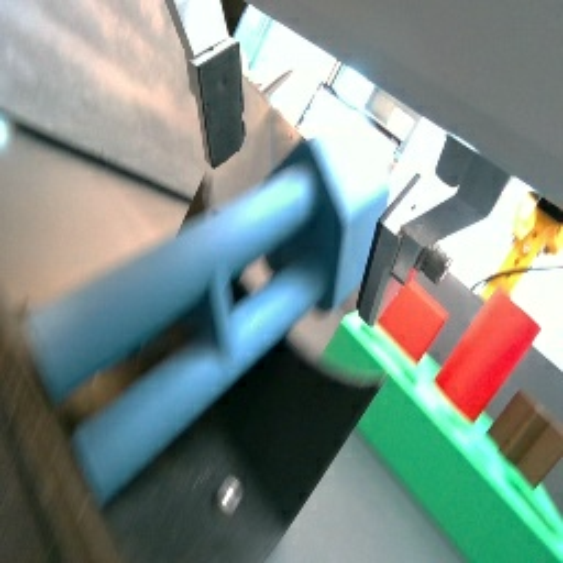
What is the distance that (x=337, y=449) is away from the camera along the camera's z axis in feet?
0.478

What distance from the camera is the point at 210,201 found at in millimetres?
185

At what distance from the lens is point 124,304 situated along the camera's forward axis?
0.318 feet

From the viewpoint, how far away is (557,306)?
1552mm

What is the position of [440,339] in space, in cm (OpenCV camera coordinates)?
(25.4, 6.7, 52.3)

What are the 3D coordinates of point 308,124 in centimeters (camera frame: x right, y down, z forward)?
(23.3, -81.1, 235.1)

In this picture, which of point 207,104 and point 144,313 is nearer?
point 144,313

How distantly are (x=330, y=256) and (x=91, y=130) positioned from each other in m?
0.270

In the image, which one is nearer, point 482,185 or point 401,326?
point 482,185

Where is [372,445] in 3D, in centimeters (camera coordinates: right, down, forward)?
(8.2, 10.3, 28.8)

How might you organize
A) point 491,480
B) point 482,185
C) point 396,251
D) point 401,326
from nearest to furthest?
point 482,185 < point 396,251 < point 491,480 < point 401,326

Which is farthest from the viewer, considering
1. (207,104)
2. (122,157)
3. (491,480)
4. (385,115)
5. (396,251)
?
(385,115)

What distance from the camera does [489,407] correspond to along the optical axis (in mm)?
479

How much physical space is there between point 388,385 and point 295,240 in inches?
6.61

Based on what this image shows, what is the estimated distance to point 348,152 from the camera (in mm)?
151

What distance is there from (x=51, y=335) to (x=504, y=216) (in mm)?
2033

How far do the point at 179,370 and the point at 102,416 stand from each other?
0.084ft

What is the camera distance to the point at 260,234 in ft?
0.424

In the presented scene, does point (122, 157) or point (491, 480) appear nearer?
point (491, 480)

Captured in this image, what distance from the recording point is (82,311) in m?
0.092

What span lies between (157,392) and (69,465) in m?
0.033

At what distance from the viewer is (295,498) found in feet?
0.500

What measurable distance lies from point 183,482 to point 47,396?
6.5 cm
